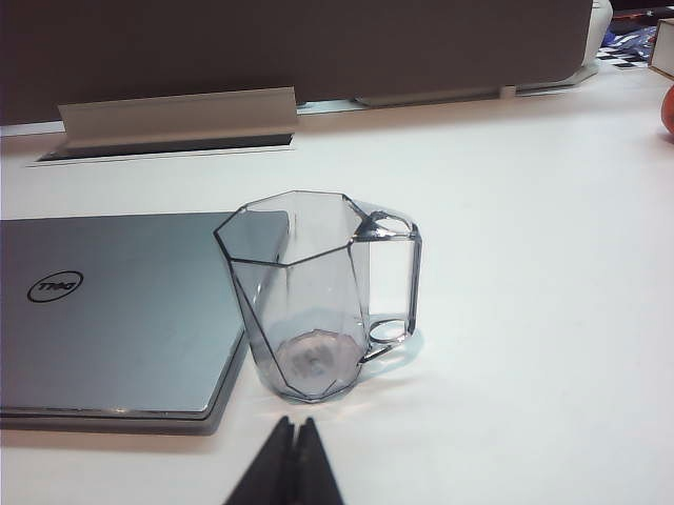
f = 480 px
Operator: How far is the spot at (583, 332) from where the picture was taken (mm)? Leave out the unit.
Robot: 306
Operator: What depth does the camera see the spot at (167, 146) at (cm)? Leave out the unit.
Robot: 69.4
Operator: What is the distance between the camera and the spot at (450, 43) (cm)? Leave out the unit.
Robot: 67.7
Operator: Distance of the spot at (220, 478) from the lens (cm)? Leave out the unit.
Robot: 24.3
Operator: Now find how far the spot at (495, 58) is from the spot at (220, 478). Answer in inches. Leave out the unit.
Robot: 25.7
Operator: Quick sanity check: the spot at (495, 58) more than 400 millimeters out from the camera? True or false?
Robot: true
